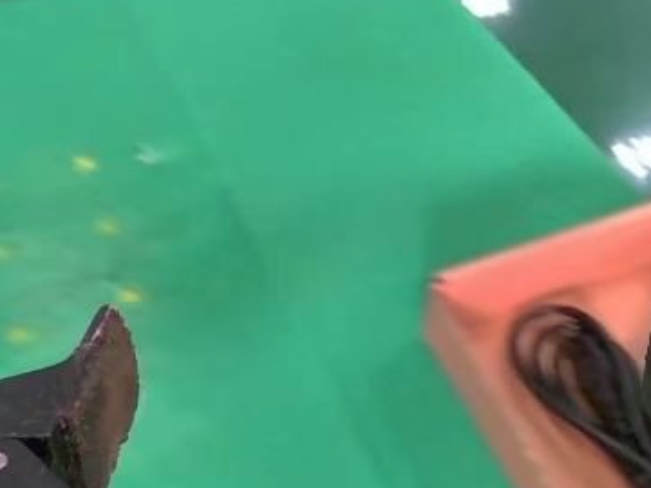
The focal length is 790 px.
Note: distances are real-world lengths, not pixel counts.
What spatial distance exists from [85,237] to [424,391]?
0.717 feet

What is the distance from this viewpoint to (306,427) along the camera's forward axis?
1.288 feet

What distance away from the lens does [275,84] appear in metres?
0.585

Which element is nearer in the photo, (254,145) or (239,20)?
(254,145)

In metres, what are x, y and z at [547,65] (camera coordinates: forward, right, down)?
(1.771, 0.495, -0.396)

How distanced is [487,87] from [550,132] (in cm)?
6.3

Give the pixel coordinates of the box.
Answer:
[503,366]

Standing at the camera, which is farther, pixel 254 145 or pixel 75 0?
pixel 75 0

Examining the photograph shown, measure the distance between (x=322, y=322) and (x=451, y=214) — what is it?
0.121 metres

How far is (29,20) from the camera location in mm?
628

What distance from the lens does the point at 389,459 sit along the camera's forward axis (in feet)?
1.257

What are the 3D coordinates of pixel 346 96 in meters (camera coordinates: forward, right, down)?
(0.578, 0.015, -0.106)

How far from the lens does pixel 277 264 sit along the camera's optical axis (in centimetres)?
46.5

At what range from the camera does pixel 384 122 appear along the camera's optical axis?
56.1 centimetres

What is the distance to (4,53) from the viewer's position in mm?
596

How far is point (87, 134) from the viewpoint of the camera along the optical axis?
1.761 ft

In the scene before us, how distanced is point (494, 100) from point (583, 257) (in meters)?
0.186

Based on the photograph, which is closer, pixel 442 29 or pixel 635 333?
pixel 635 333
